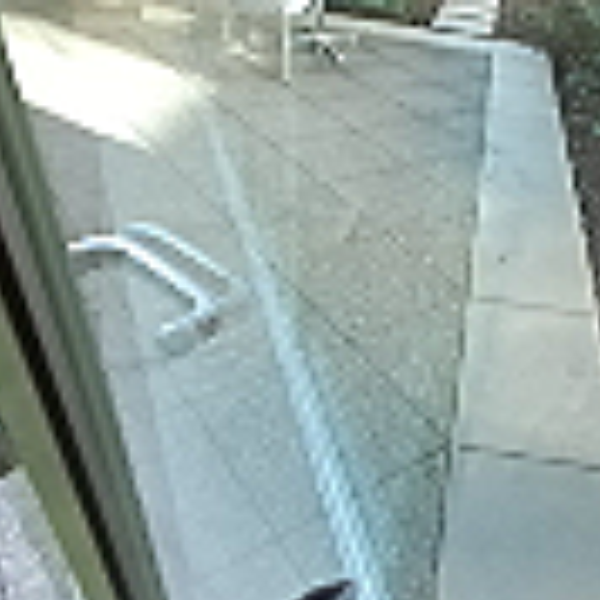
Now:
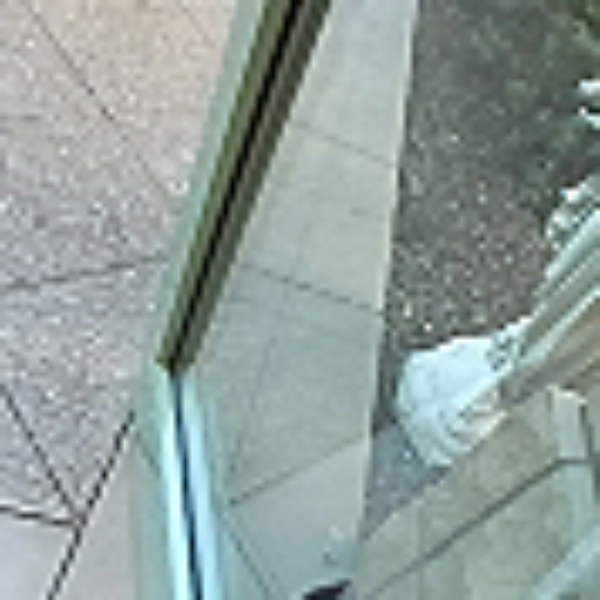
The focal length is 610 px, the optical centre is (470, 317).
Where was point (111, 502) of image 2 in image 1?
out of view
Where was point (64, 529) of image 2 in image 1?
out of view
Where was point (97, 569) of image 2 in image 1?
out of view
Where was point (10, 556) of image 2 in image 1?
out of view
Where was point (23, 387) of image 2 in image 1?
out of view
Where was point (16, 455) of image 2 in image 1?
out of view
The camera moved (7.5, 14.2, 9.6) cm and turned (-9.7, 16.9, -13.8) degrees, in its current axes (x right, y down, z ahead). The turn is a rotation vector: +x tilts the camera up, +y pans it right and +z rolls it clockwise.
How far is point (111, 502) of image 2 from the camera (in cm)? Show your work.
In image 1: out of view, so can't triangulate
Depth by eye ≈ 117.8 cm
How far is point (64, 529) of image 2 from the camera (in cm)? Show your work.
In image 1: out of view, so can't triangulate
Depth by eye ≈ 113.6 cm
